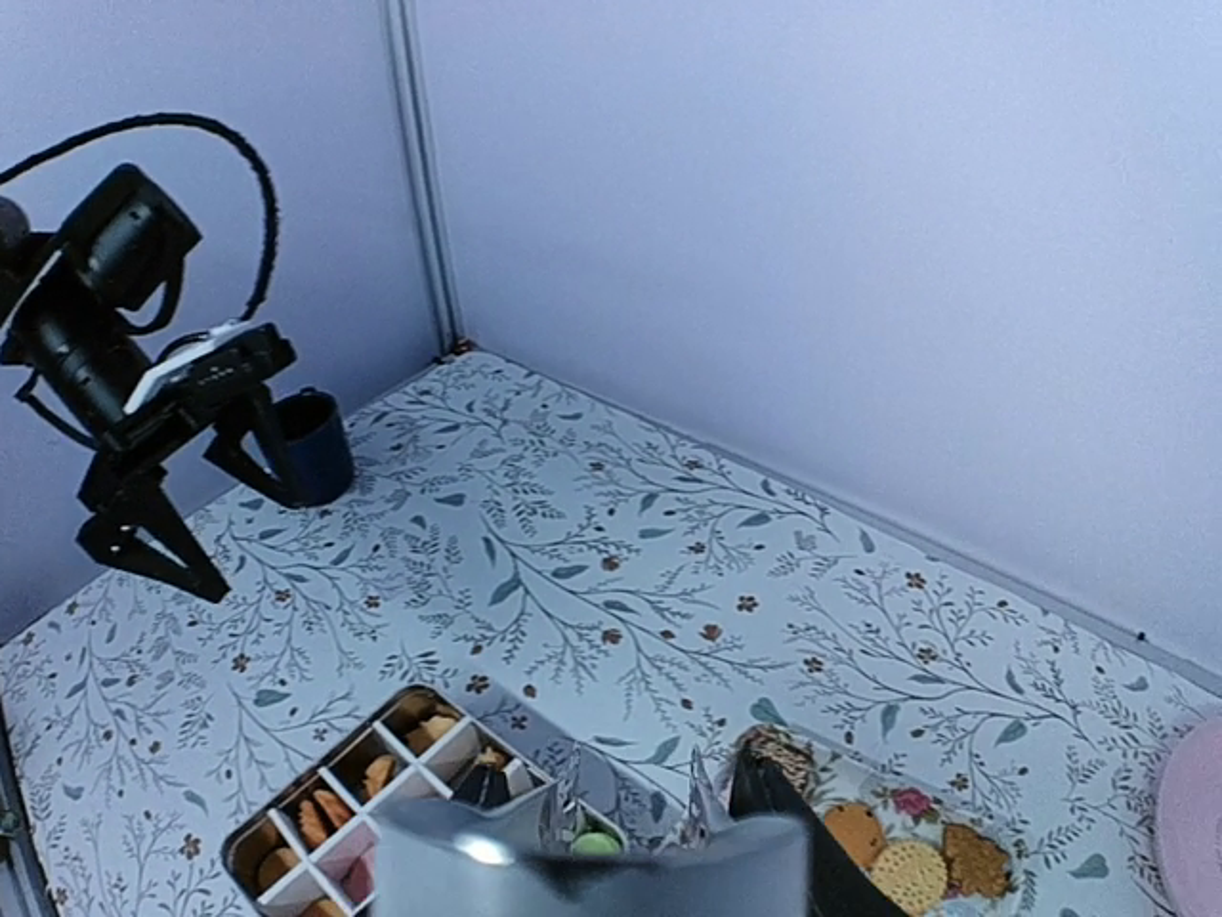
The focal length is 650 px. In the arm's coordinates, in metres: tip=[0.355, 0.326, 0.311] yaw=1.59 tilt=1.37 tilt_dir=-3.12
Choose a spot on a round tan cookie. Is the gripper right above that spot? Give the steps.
Round tan cookie: pixel (850, 822)
Where the gripper would land: below the image
Offset right in the image ≈ 0.126 m
Offset up in the image ≈ 0.091 m
Image right, in the arm's axes = (cos(yaw), sin(yaw)) = (cos(1.59), sin(1.59)) = (-0.019, 1.000)
Image up, in the arm's axes = (-sin(yaw), cos(yaw)) = (-1.000, -0.019)
Move = offset right × image right + offset up × image up = 0.126 × (-0.019, 1.000) + 0.091 × (-1.000, -0.019) = (-0.093, 0.124) m
New position = tip + move = (0.355, 0.326) + (-0.093, 0.124) = (0.262, 0.450) m
Length of the move = √((-0.093)² + 0.124²) = 0.155 m
Lined up (within 0.02 m)? 0.155 ≥ 0.02, so no
